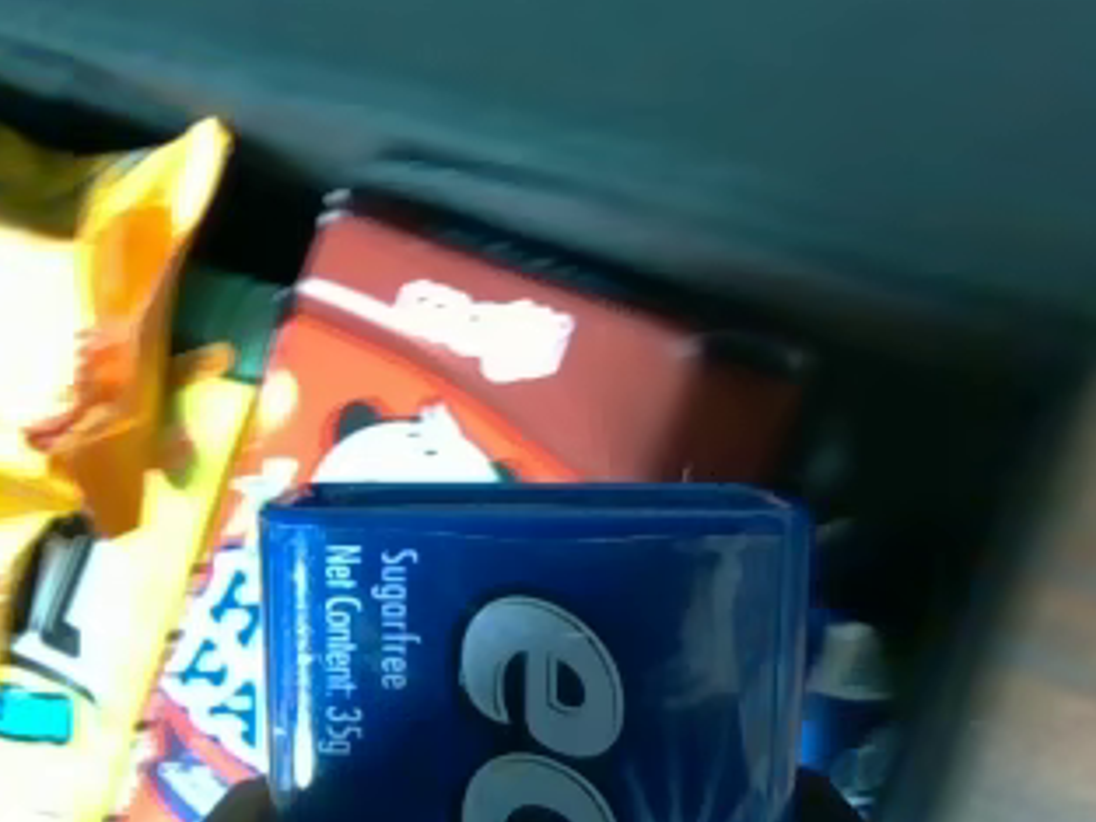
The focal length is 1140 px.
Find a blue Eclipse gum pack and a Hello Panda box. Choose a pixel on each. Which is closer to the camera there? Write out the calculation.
Blue Eclipse gum pack: at (533, 634), depth ≈ 7.3 cm
Hello Panda box: at (463, 372), depth ≈ 15.1 cm
Compare the depths: 7.3 < 15.1
Closer: blue Eclipse gum pack
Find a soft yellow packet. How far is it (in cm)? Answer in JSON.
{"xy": [50, 757], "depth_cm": 18.4}
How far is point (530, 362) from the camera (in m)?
0.15
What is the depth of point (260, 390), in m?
0.17
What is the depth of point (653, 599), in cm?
7.3
